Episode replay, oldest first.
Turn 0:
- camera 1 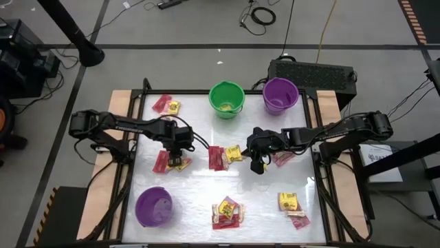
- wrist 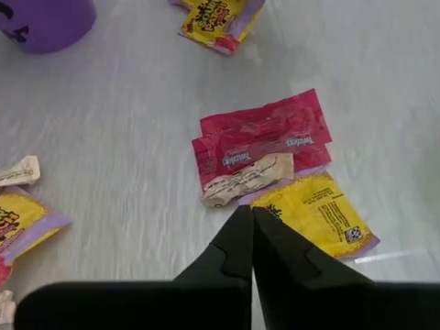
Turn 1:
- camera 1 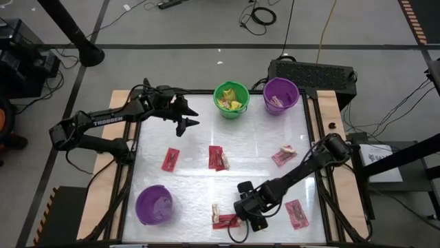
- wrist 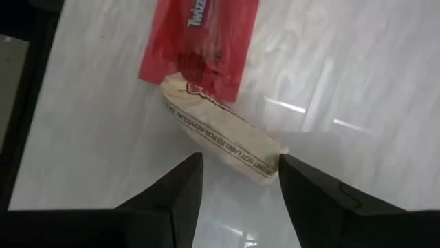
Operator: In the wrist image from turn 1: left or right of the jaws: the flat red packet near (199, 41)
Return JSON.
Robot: {"answer": "left"}
